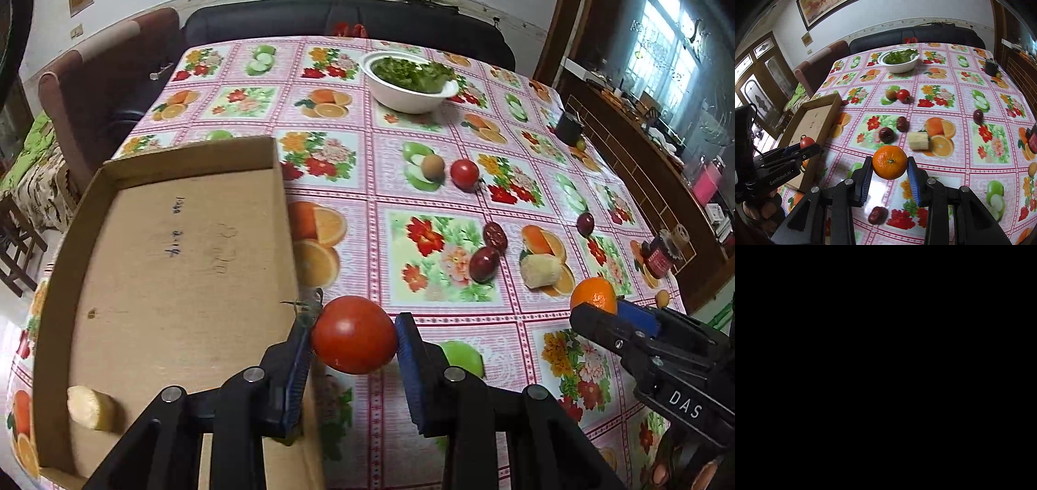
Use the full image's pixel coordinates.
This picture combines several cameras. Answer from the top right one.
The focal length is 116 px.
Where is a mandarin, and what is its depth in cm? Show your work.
Position in the image: (889, 164)
Opposite edges: (872, 162), (907, 162)
Apparent size = 907 - 872 = 35 px
True size ≈ 3.4 cm
Depth = focal length · true size / apparent size = 116 · 3.4 / 35 = 11.3 cm
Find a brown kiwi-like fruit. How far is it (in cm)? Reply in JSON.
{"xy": [890, 93], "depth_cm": 28.3}
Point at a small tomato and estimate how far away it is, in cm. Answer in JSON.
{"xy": [903, 95], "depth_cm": 26.0}
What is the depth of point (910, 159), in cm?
11.2
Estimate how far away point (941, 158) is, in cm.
17.5
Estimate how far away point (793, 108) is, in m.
1.57
